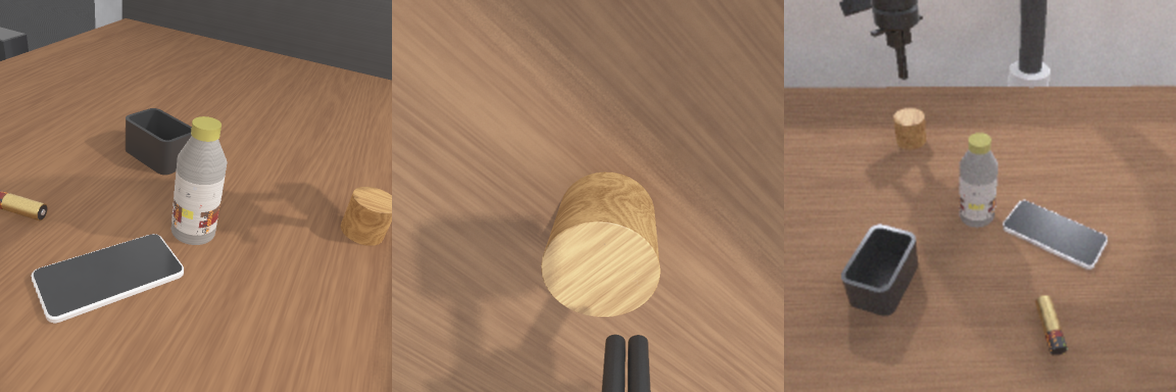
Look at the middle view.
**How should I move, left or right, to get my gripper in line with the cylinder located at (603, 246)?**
left

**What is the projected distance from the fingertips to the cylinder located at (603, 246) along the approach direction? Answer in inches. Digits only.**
2.4

